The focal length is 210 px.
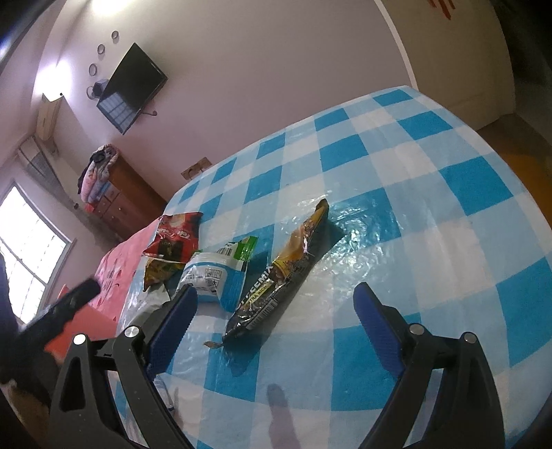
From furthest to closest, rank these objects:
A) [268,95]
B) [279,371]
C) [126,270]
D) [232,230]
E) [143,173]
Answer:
1. [143,173]
2. [268,95]
3. [126,270]
4. [232,230]
5. [279,371]

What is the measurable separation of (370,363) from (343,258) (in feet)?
0.262

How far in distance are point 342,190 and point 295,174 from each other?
78 millimetres

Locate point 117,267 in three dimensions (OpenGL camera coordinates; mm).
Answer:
(-816, -196, -843)

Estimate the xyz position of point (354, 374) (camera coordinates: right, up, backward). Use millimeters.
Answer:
(45, -86, -98)

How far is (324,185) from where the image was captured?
0.216m

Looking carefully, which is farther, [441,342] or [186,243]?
[186,243]

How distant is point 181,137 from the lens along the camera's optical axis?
4.759 feet

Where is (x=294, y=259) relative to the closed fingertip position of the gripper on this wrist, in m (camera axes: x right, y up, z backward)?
(0.012, 0.013, -0.036)

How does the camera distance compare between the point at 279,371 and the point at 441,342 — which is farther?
the point at 279,371

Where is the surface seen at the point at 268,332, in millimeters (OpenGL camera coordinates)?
(-7, -78, -148)

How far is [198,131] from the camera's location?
4.609 feet

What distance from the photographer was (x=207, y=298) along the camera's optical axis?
0.615ft

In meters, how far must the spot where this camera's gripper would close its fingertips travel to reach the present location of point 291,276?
0.033

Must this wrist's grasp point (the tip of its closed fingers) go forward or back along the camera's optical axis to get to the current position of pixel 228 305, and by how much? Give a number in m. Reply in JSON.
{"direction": "forward", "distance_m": 0.033}

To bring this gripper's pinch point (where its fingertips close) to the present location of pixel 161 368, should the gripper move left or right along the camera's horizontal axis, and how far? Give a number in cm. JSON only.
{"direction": "left", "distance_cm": 4.9}

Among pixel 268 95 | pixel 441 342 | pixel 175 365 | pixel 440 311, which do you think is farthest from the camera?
pixel 268 95

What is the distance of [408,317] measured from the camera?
10.1cm

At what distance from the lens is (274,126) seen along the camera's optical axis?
132.4cm

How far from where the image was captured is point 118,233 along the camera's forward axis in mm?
2190

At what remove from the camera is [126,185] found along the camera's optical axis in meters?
1.656

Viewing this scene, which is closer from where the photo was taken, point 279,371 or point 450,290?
point 450,290

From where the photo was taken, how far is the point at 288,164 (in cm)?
28.2

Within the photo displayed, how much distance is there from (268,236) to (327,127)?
0.652 feet

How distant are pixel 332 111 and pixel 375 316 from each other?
0.344m

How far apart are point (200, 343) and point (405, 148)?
11.19 inches

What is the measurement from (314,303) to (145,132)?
1.916 m
